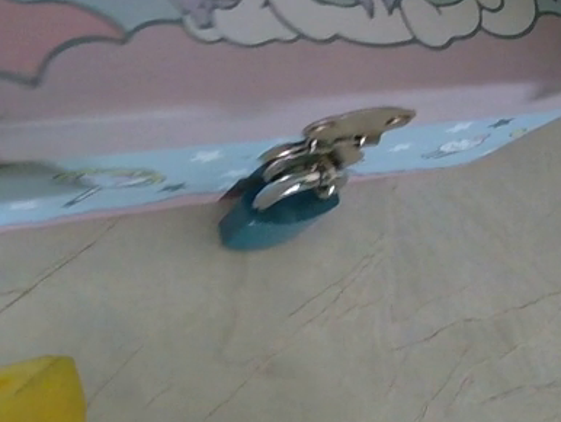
What distance separates the tin at (x=38, y=66) from the camera? Give it in millimeters. It may not be in the frame, in which case answer n/a. Roughly 76 millimetres from the viewpoint.
Does this frame include the padlock? Reply YES or NO. YES.
How far does point (x=111, y=47) lie from the point of view of this shot? Give it in millimeters. It's about 79 millimetres away.
